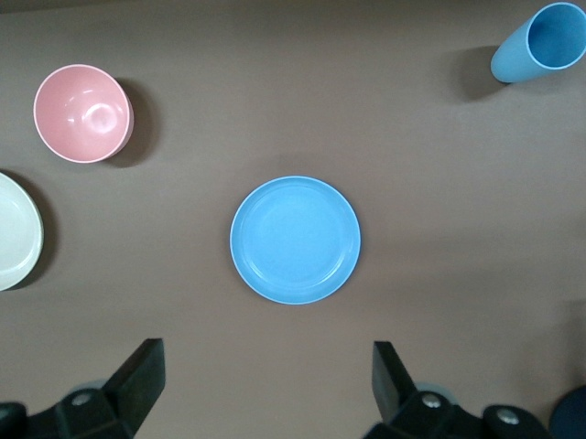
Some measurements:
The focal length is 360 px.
Work out how far the blue plate is from the camera's viewpoint. It may not be in the frame, in which case answer "absent".
55.7 centimetres.
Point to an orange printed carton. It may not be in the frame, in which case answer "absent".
absent
distance camera pixel (563, 355)
57.9 centimetres.
